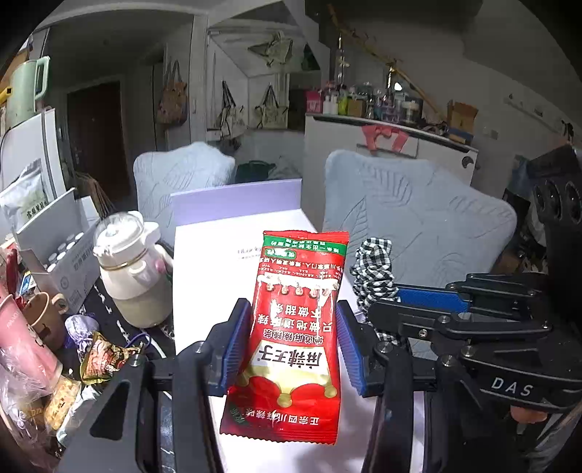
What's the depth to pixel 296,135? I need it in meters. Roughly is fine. It's about 1.8 metres away.
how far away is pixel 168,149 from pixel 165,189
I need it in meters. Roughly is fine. Straight line: 1.9 metres.
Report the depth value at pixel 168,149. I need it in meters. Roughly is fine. Looks like 1.9 metres.
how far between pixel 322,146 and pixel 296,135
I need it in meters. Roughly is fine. Approximately 0.5 metres.
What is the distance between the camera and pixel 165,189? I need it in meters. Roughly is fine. Around 0.5 metres.
